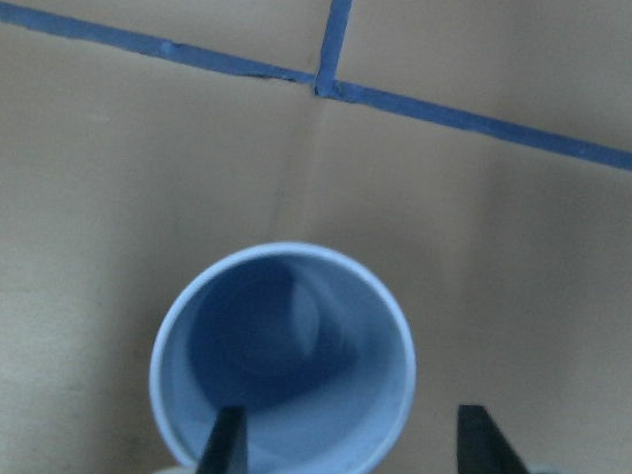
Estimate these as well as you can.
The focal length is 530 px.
point (250,373) distance from lens = 9.9 inches
d(point (113,93), point (425,120)) = 6.0 inches
range to point (151,142) = 10.0 inches
point (425,120) range from camera = 10.6 inches
distance camera to point (332,32) = 10.4 inches
